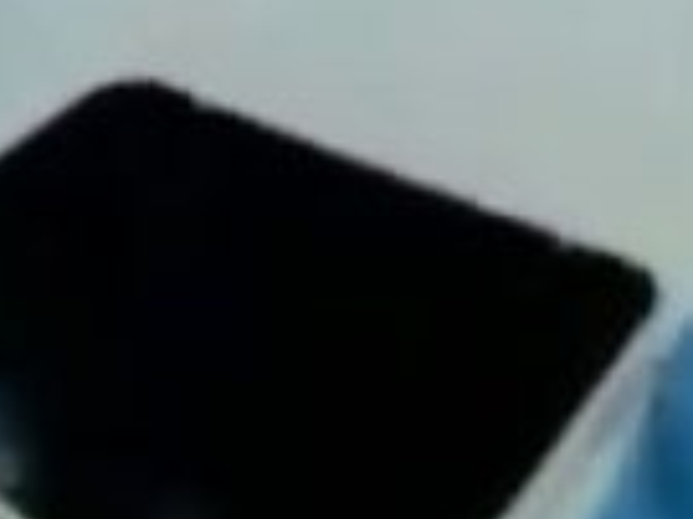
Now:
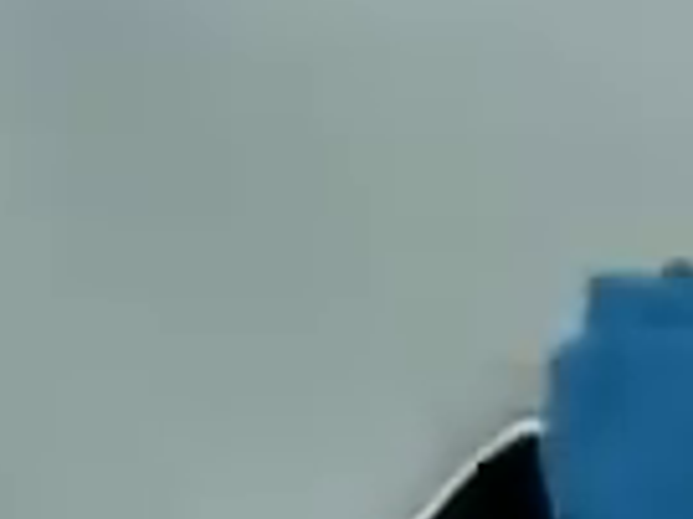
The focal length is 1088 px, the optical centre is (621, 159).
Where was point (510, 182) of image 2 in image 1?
[138, 24]
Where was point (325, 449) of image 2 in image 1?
[43, 104]
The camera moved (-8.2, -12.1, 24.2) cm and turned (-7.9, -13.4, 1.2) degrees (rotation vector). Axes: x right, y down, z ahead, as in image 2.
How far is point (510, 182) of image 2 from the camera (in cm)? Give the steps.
Match in image 1: (138, 24)
Lens distortion: too large to triangulate
Depth: about 21.3 cm
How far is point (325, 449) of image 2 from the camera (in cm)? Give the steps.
Match in image 1: (43, 104)
Lens distortion: too large to triangulate
Depth: about 17.1 cm
